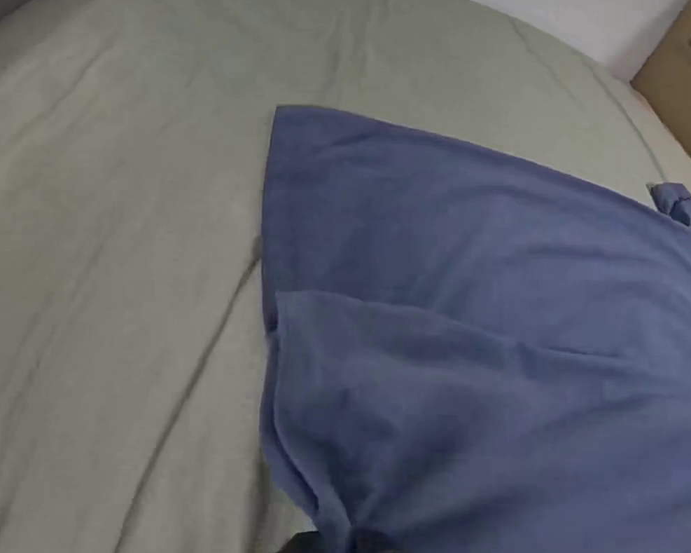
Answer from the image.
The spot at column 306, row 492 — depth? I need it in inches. Approximately 5.6in.
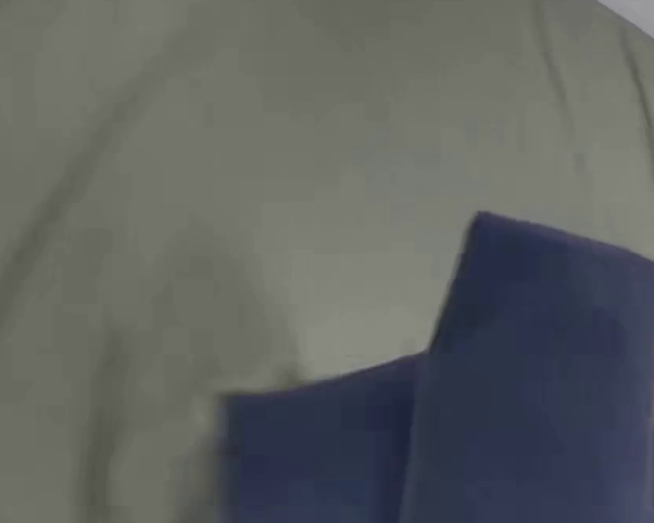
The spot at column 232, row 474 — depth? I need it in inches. Approximately 7.5in.
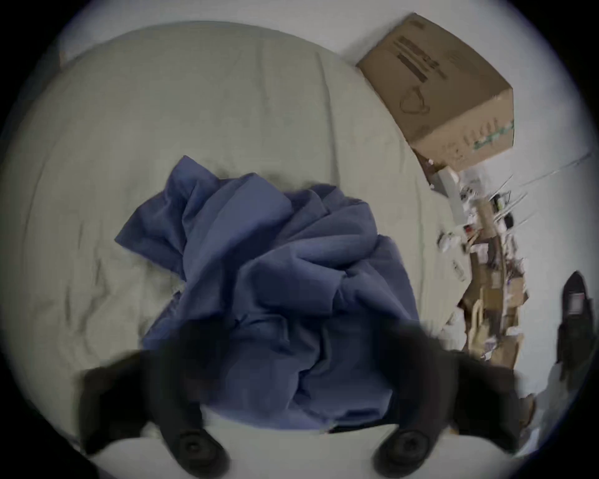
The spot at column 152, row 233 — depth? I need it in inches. Approximately 4.8in.
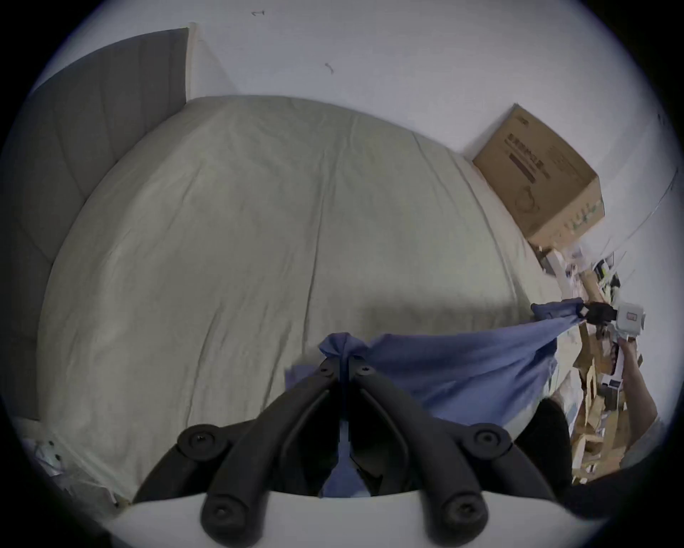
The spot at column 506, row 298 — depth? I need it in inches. Approximately 14.8in.
